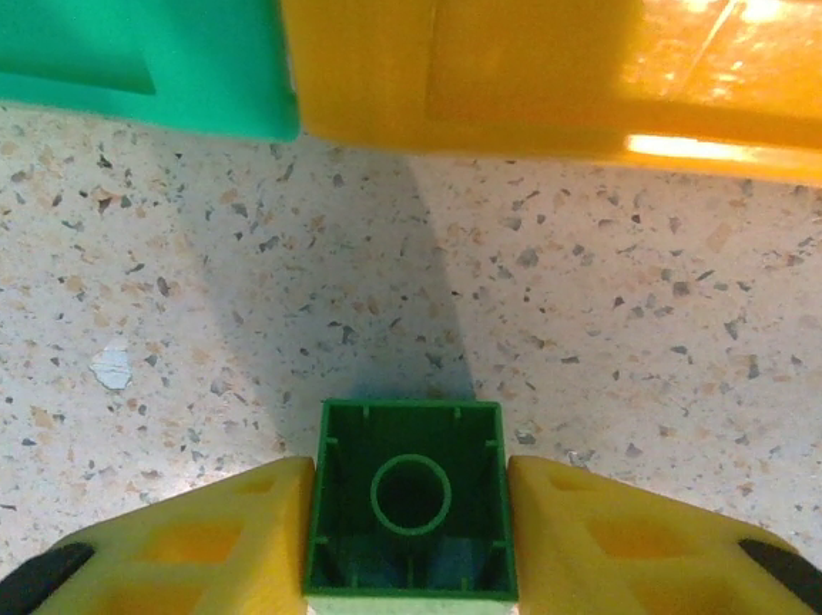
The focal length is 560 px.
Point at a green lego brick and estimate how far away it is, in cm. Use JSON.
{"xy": [411, 494], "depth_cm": 10.1}
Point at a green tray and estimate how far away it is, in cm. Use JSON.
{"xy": [103, 17], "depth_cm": 6.1}
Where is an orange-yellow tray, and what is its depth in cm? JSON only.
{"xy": [559, 46], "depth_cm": 5.9}
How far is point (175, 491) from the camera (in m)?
0.11
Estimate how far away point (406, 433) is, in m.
0.10
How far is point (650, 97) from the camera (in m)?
0.06
